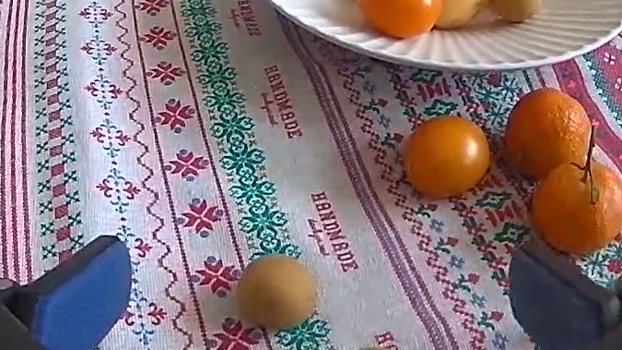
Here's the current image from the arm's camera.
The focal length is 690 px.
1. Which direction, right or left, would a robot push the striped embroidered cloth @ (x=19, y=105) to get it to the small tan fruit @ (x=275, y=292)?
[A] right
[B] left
A
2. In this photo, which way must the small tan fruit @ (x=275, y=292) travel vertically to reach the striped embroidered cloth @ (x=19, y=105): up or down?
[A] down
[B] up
B
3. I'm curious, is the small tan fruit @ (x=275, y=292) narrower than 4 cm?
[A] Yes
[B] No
A
